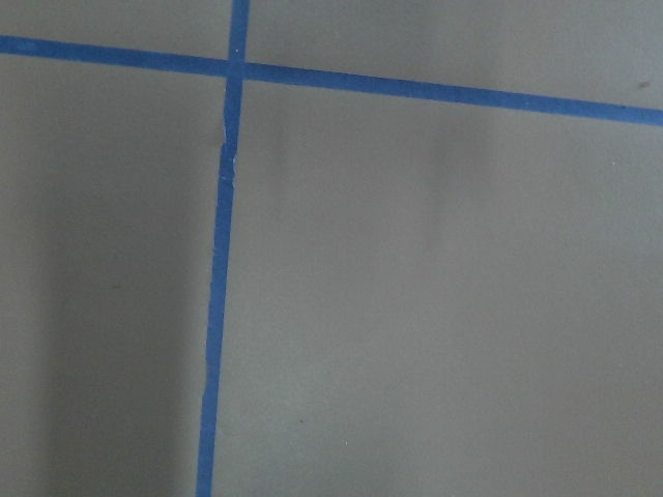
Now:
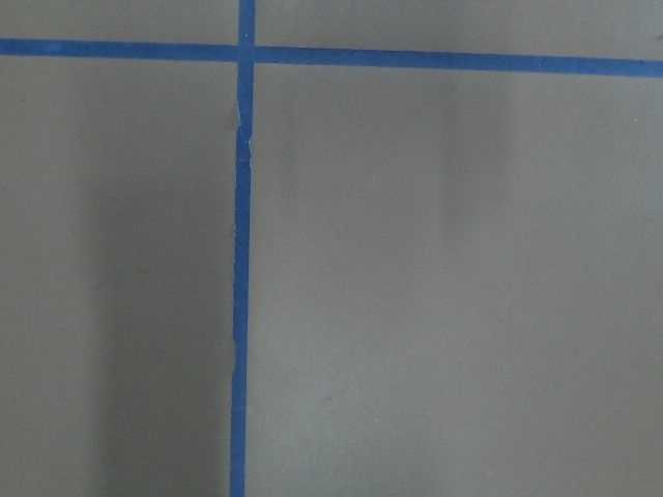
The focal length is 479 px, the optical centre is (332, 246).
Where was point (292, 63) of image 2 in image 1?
[282, 83]
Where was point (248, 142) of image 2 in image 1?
[232, 159]
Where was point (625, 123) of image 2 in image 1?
[603, 166]
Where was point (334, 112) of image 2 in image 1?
[322, 135]
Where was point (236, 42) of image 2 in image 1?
[226, 57]
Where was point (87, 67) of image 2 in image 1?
[65, 70]
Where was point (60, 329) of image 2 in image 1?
[22, 343]
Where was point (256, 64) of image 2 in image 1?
[245, 81]
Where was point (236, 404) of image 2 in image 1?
[206, 425]
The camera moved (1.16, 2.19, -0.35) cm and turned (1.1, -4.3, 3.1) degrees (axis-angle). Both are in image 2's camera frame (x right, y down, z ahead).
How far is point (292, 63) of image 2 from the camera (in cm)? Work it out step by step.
Same point in image 1: (282, 83)
Lens distortion: small
With the camera's turn undone = (282, 83) rotated by (-1.1, 4.3, -3.1) degrees = (310, 96)
Parallax in y = 96 - 63 = 33 px
Pixels from centre = 96 - 246 = -150 px
Depth = (focal length * move down - pixels from centre * move ahead) / parallax = (479 * 2.19 - (-150) * (-0.35)) / 33 = (1049.01 - 52.5) / 33 = 996.51 / 33 = 30.2 cm
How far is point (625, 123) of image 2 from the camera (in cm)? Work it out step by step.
Same point in image 1: (603, 166)
Lens distortion: small
With the camera's turn undone = (603, 166) rotated by (-1.1, 4.3, -3.1) degrees = (647, 156)
Parallax in y = 156 - 123 = 33 px
Pixels from centre = 156 - 246 = -90 px
Depth = (focal length * move down - pixels from centre * move ahead) / parallax = (479 * 2.19 - (-90) * (-0.35)) / 33 = (1049.01 - 31.5) / 33 = 1017.51 / 33 = 30.8 cm
